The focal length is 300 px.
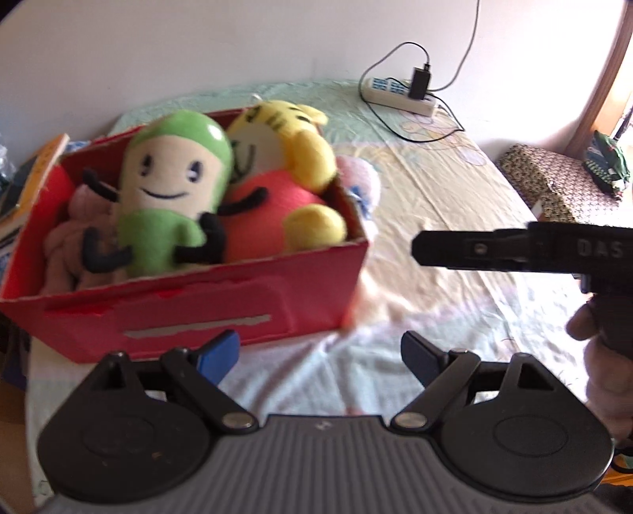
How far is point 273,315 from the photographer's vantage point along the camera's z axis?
213 mm

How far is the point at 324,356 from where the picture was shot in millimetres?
261

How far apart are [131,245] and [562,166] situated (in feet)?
4.359

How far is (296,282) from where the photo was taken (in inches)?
7.23

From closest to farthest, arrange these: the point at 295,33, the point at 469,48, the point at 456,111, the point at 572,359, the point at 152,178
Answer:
the point at 152,178
the point at 572,359
the point at 295,33
the point at 469,48
the point at 456,111

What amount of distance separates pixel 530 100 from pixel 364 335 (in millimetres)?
1098

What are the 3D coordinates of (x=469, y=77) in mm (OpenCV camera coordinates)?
(426, -561, 678)

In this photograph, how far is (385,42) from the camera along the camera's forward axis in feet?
1.846

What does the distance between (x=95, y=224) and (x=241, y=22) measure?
1.754 feet

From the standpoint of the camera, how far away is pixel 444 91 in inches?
28.08

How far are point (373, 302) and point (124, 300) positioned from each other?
0.229m

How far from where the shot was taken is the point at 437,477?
41mm

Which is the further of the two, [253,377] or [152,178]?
[253,377]

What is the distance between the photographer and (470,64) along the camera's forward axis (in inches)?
25.22

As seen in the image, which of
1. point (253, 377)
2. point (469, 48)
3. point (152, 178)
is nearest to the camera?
point (152, 178)

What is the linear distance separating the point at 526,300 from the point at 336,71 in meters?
0.641

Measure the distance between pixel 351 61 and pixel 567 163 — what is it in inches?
39.31

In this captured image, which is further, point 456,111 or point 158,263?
point 456,111

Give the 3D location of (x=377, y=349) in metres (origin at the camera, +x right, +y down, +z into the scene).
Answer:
(0.048, 0.080, 0.270)

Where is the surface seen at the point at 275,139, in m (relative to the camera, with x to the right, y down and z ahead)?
(-0.038, -0.094, 0.205)

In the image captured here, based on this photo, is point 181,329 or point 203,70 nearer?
point 181,329

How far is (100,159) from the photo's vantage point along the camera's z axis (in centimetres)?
23.0

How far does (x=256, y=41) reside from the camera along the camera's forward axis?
0.497 metres
